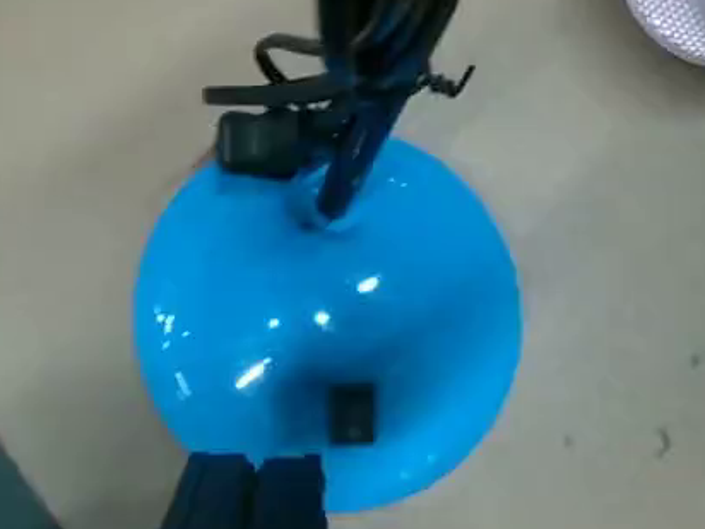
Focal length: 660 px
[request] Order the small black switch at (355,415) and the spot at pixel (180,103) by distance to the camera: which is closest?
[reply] the small black switch at (355,415)
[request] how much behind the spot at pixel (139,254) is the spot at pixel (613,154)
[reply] That's about 1.5 inches.
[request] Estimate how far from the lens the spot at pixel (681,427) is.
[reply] Maybe 10.1 inches.
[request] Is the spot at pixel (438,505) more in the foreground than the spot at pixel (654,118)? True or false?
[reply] True.
